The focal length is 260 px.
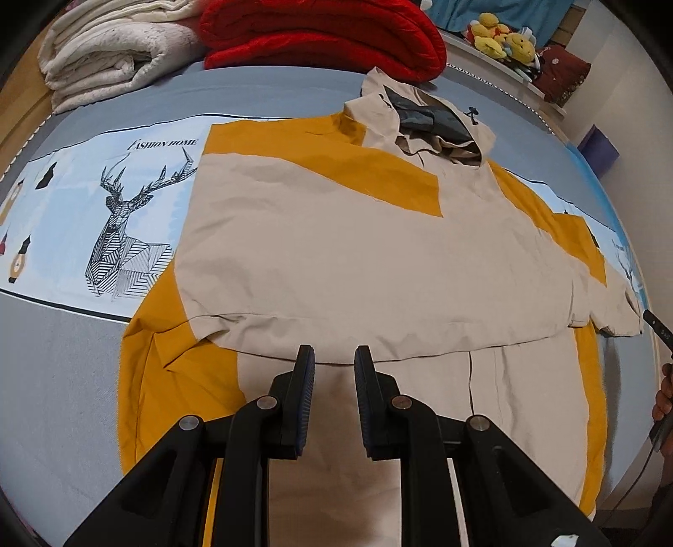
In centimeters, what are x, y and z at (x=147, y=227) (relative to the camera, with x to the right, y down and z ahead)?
(-19.4, -6.1, 21.3)

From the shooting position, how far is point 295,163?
22.8cm

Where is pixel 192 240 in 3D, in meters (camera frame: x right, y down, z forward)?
(-0.112, -0.036, 0.179)

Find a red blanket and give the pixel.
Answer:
[319, 33]

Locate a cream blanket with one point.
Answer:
(105, 50)

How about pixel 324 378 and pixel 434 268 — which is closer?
pixel 324 378

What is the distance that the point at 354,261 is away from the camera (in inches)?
8.30

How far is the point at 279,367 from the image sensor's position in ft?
0.58

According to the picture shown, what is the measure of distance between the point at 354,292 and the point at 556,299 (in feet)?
0.98

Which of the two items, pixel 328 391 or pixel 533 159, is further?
pixel 533 159

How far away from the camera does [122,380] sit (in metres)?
0.13

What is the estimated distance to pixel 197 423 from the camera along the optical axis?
0.07m

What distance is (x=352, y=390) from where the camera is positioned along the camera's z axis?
180 millimetres

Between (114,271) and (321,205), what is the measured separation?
0.717 ft

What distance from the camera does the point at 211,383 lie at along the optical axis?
0.531 feet

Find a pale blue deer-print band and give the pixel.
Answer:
(117, 219)

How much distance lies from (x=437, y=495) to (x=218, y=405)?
161 mm

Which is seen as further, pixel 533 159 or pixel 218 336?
pixel 533 159

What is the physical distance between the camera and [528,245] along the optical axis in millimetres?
290

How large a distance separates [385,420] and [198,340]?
0.477ft
